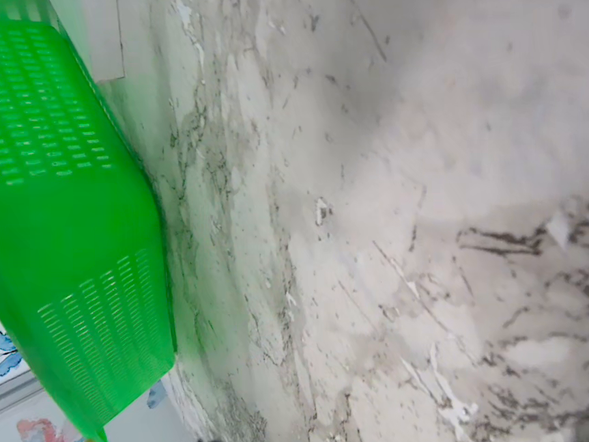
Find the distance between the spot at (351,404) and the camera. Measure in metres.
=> 0.18 metres
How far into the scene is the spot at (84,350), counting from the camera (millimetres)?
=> 360 millimetres
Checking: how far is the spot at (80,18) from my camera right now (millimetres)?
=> 257 millimetres
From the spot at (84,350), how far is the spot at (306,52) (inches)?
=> 12 inches
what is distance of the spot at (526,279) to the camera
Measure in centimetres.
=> 9 centimetres
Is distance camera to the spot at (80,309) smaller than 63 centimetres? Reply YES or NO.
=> YES
